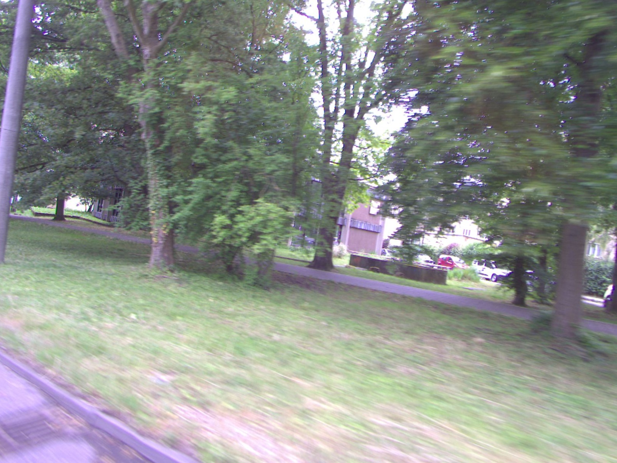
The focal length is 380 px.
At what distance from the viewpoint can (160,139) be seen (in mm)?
9436

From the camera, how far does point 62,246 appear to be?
13931 millimetres

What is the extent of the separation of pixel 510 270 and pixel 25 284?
14.5m

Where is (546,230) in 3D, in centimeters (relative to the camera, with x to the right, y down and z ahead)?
(310, -1, 486)

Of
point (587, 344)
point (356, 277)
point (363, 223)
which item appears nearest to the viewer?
point (587, 344)

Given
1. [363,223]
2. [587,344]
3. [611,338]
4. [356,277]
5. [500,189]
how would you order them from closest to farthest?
[500,189] < [587,344] < [611,338] < [356,277] < [363,223]

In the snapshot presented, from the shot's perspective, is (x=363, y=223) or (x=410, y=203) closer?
(x=410, y=203)

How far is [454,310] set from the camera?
9933 mm

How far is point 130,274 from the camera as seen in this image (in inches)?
356

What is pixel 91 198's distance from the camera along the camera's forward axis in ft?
44.9

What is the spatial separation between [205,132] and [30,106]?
552 centimetres

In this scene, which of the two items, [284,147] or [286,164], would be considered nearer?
[286,164]

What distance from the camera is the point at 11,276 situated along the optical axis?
709 cm

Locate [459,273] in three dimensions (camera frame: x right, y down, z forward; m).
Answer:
(9.61, 2.55, 23.81)

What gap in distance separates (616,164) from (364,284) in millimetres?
8971

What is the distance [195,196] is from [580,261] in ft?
26.4

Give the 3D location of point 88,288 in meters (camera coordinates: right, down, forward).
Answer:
(-3.96, 0.98, 6.95)

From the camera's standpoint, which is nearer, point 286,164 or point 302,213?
point 286,164

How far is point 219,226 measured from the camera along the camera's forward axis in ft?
26.0

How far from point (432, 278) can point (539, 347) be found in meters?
14.0

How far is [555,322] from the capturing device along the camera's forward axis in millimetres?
6965

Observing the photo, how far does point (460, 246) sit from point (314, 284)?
36.1 m

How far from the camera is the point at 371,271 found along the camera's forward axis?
2082 centimetres
